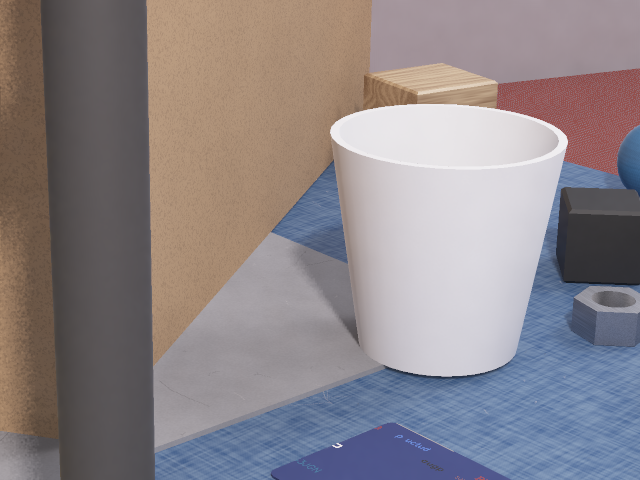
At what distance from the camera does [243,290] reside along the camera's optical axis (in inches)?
23.45

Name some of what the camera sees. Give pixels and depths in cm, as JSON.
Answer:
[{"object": "block", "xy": [599, 236], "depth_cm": 60.7}]

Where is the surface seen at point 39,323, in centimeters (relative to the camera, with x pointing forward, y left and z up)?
(46.2, 8.6, -2.6)

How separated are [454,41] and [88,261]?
412.8 cm

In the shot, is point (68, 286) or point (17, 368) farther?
point (17, 368)

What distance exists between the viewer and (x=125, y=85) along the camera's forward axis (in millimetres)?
309

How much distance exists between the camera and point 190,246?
1.816ft

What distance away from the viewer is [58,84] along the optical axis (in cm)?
30.8

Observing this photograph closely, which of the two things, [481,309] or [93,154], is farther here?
[481,309]

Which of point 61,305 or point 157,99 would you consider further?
point 157,99

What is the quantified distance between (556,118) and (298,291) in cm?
362.5

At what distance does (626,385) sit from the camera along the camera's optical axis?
1.723 feet

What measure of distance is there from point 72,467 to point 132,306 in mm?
42

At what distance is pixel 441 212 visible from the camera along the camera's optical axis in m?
0.494

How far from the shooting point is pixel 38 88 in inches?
17.18

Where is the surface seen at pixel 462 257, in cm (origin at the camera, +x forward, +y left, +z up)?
(50.2, -4.7, -0.6)

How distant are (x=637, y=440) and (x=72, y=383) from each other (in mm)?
223

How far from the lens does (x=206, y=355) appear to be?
0.537m
